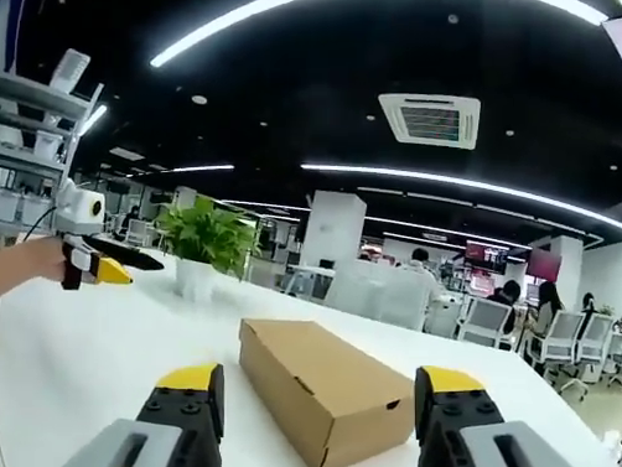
Operator: Measure how far the spot at pixel x=501, y=176 and the spot at pixel x=388, y=94 are from each other. Measure in metres.
Robot: 2.26 metres or so.
Operator: Tell me which of the spot at pixel x=96, y=164 and the spot at pixel x=291, y=103 sits nearer to the lens.
Robot: Should be the spot at pixel x=291, y=103.
Operator: I'd like the distance from the camera to the spot at pixel x=388, y=94. Measure in metres.
Robot: 2.07 metres or so.
Operator: How far back from the lens is the spot at pixel x=371, y=150? Measure in metres.
Robot: About 3.55 metres from the camera.
